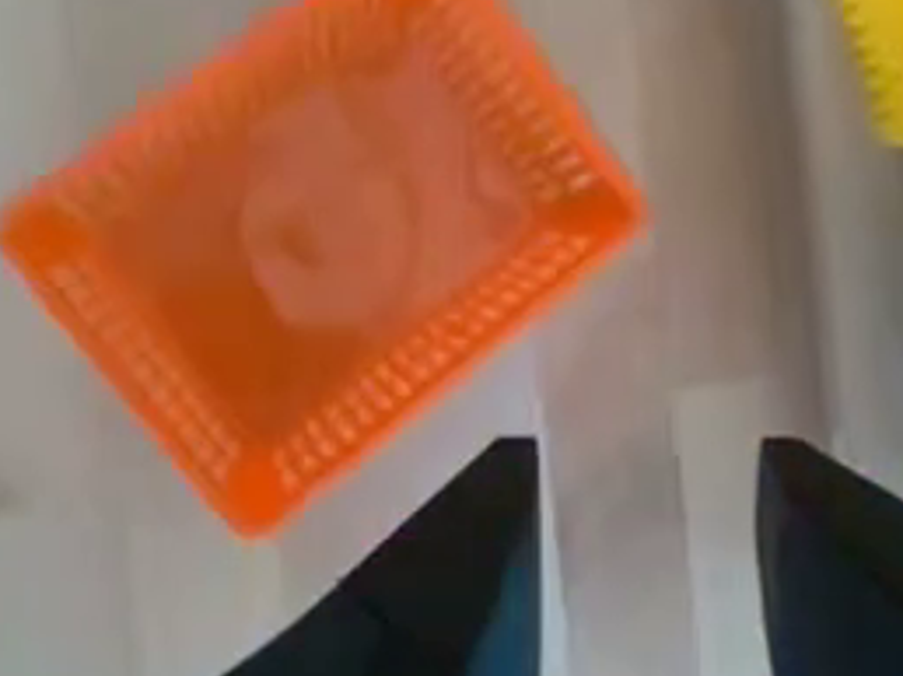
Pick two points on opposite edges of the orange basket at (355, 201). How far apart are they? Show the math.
Actual size ≈ 15.5 cm
Opposite edges: (114, 388), (537, 53)
Apparent size = sqrt((537 - 114)^2 + (388 - 53)^2) = 540 px
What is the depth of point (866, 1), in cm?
34.6
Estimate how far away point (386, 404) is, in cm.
33.7
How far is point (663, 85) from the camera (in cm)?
40.5
